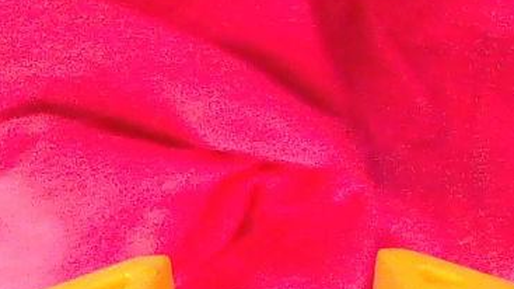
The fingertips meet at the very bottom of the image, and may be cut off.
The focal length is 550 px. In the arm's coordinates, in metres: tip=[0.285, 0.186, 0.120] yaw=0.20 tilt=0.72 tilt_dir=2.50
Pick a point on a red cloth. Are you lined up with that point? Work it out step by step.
Red cloth: at (264, 11)
Where the gripper would land, going straight down: (354, 235)
Error right in the image: about -0.026 m
Error up in the image: about 0.055 m
Image right, in the arm's axes = (cos(yaw), sin(yaw)) = (cos(0.20), sin(0.20)) = (0.980, 0.199)
Image up, in the arm's axes = (-sin(yaw), cos(yaw)) = (-0.199, 0.980)
Move = error right * image right + error up * image up = -0.026 * (0.980, 0.199) + 0.055 * (-0.199, 0.980) = (-0.036, 0.049) m
New position = tip + move = (0.285, 0.186) + (-0.036, 0.049) = (0.249, 0.235) m
Length of the move = sqrt((-0.036)^2 + 0.049^2) = 0.061 m
Lined up (within 0.02 m)? 0.061 >= 0.02, so no
